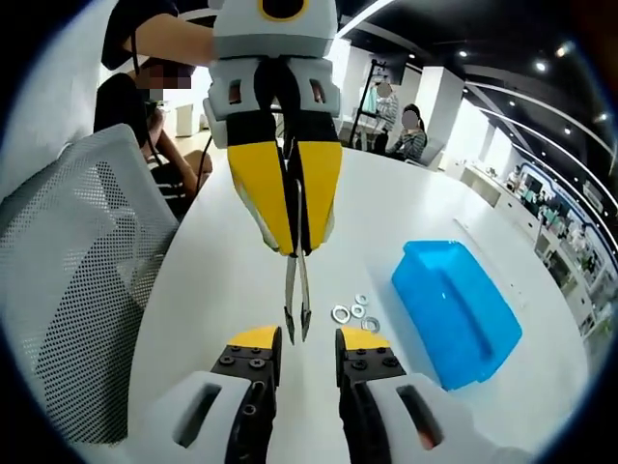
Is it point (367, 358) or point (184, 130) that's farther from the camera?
Point (184, 130)
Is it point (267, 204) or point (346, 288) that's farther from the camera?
Point (346, 288)
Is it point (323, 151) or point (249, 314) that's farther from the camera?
Point (249, 314)
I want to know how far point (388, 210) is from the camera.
Approx. 14.6 inches
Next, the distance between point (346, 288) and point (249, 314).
Approx. 4.0 inches
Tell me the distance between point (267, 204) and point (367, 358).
Approx. 3.0 inches
